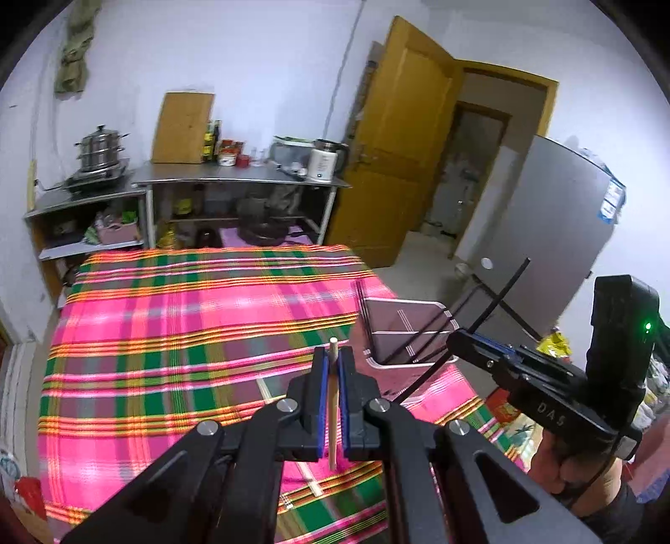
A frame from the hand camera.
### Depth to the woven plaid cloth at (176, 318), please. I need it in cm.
I'd estimate 39.0 cm.

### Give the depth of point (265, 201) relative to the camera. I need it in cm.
Close to 155.1 cm.

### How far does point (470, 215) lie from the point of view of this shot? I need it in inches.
Approximately 104.1 in.

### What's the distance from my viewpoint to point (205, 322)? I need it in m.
It's about 0.401 m away.

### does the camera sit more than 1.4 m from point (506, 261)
no

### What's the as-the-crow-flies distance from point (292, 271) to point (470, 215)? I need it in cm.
I'd say 279.9 cm.

